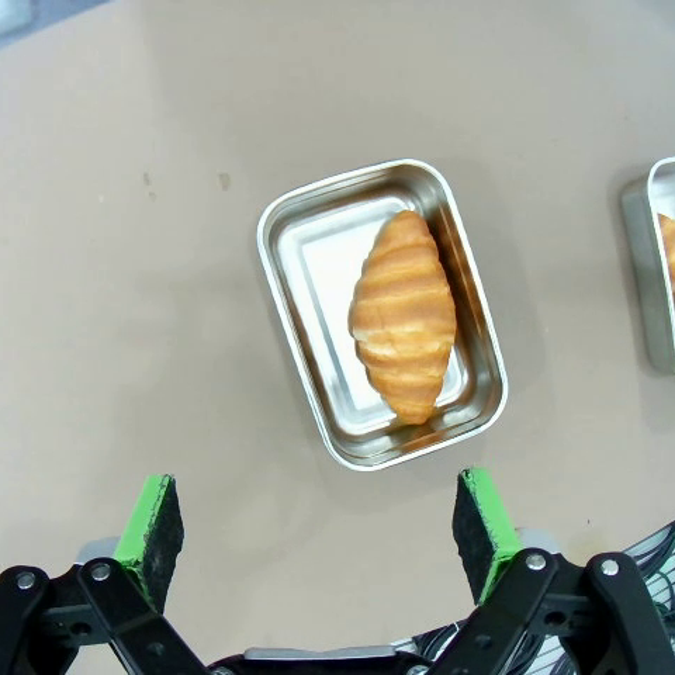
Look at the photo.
**I'm curious how wide the bread located at x=402, y=322 is.**
About 68 millimeters, judging by the image.

**I'd like the distance from the camera to the bread located at x=402, y=322.**
Looks like 321 millimeters.

**Could you work out the distance between the bread located at x=402, y=322 and the container located at x=318, y=231?**
roughly 92 millimeters

